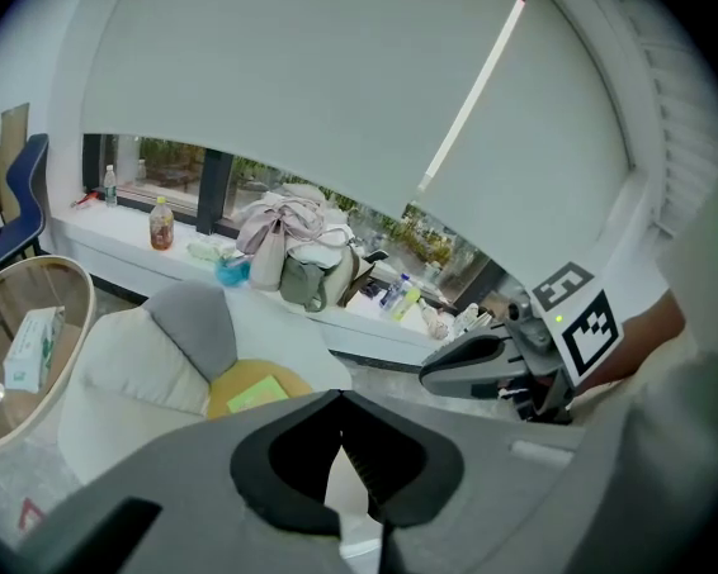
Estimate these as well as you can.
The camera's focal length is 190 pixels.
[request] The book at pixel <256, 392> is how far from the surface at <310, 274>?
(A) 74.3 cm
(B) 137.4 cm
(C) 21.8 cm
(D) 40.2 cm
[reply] D
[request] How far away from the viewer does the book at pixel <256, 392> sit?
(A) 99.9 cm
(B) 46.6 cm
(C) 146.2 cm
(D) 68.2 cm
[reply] B
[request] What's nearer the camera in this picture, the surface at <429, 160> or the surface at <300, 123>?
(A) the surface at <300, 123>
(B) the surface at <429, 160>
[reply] A
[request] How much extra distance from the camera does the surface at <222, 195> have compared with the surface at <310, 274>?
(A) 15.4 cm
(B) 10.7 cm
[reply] B
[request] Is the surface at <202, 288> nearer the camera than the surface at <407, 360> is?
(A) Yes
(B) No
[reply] A
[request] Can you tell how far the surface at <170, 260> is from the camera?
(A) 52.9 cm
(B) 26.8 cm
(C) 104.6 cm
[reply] A
